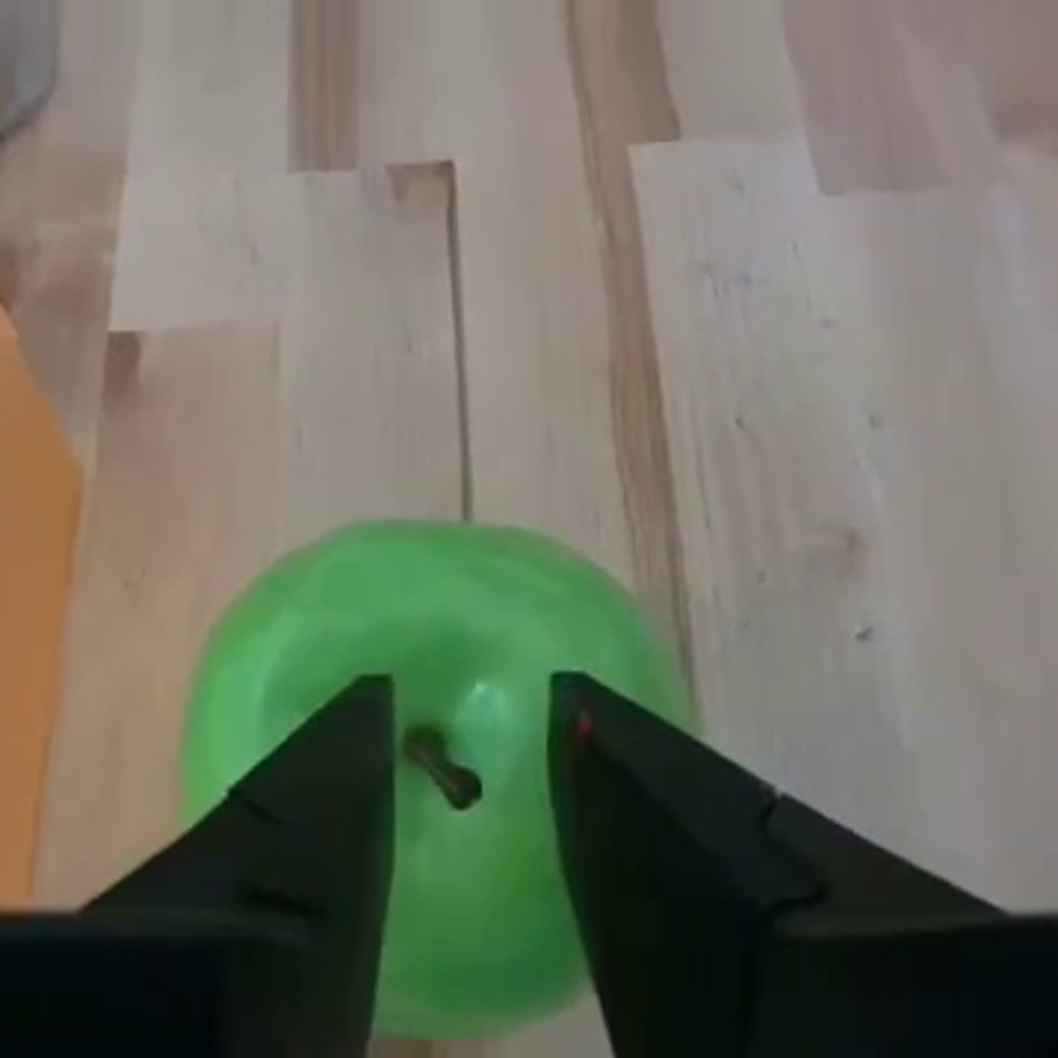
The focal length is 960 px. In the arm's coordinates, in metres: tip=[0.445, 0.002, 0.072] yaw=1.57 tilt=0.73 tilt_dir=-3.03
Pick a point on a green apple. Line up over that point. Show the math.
Green apple: pixel (462, 607)
Spot straight below the gripper: (479, 729)
Gap right in the picture ≈ -0.001 m
Gap up in the picture ≈ 0.017 m
Picture right, in the arm's axes = (cos(yaw), sin(yaw)) = (cos(1.57), sin(1.57)) = (0.001, 1.000)
Picture up, in the arm's axes = (-sin(yaw), cos(yaw)) = (-1.000, 0.001)
Move = gap right * picture right + gap up * picture up = -0.001 * (0.001, 1.000) + 0.017 * (-1.000, 0.001) = (-0.017, -0.001) m
New position = tip + move = (0.445, 0.002) + (-0.017, -0.001) = (0.428, 0.001) m
Length of the move = sqrt((-0.017)^2 + (-0.001)^2) = 0.017 m
Lined up before moving (within 0.02 m)? 0.017 < 0.02, so yes
